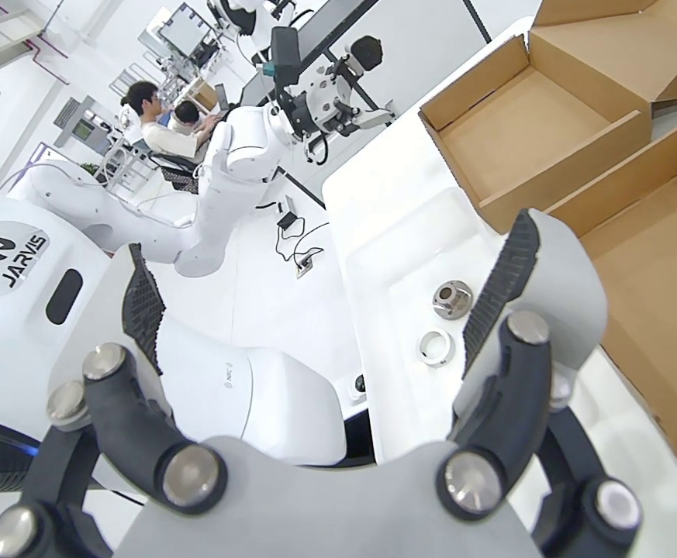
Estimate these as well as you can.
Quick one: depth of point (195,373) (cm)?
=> 48.3 centimetres
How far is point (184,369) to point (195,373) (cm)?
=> 1.6 centimetres
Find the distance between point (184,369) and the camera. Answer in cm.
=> 47.4 centimetres
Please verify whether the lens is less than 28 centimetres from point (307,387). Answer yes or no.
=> no
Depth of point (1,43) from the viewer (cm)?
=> 441.7 centimetres
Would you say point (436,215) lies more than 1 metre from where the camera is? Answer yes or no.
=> no
